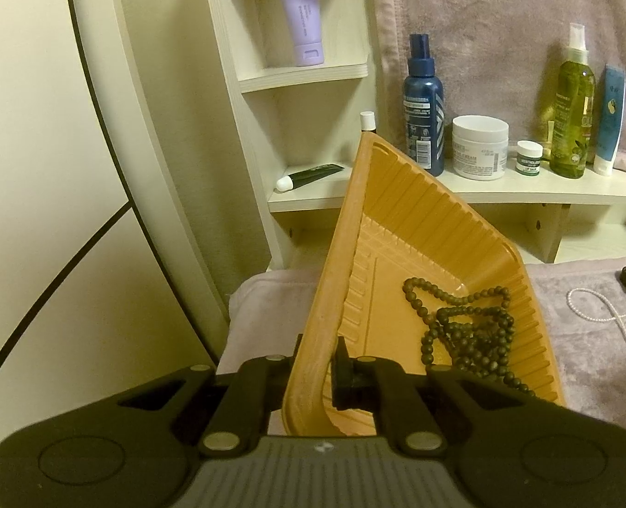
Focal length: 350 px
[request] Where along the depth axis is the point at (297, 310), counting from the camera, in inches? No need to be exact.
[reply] It's roughly 14 in from the lens.
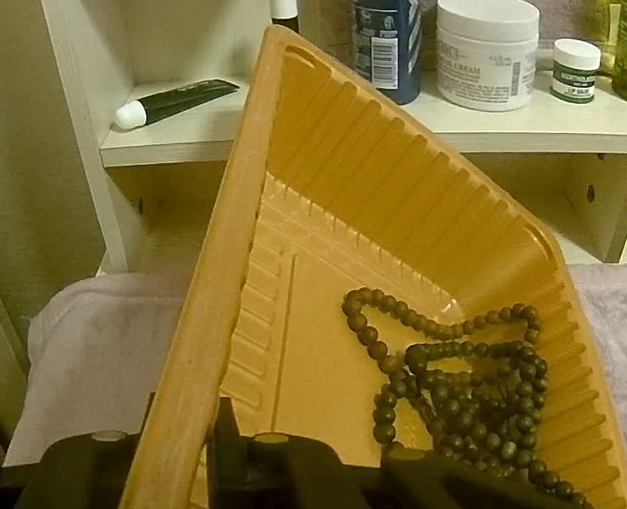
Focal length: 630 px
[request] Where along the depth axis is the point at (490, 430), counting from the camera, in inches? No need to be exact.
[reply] It's roughly 11 in from the lens.
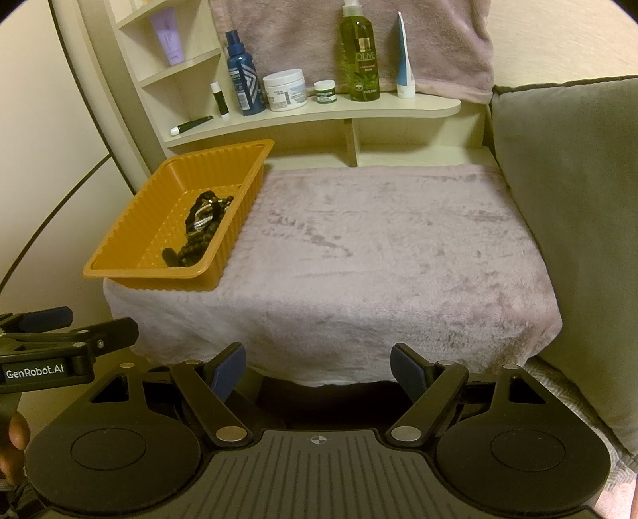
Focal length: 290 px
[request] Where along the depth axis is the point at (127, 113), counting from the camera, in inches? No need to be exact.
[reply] It's roughly 20 in from the lens.
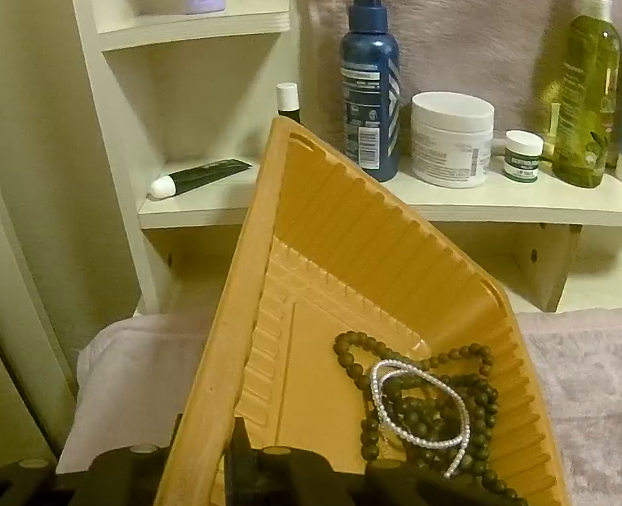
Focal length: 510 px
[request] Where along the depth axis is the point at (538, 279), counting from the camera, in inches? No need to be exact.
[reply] It's roughly 16 in from the lens.
